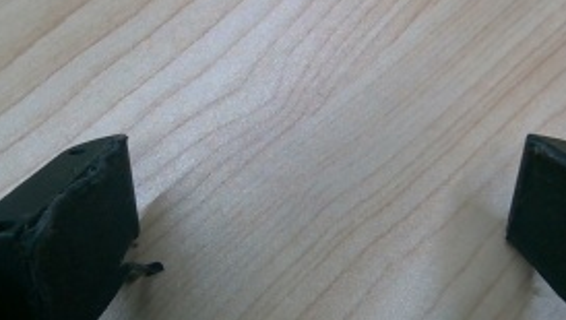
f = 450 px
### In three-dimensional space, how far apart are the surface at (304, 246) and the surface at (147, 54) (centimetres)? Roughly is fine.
Straight line: 7 cm.

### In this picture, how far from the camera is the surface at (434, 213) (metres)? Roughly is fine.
0.10 m or so.

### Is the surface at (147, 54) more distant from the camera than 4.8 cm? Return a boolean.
true

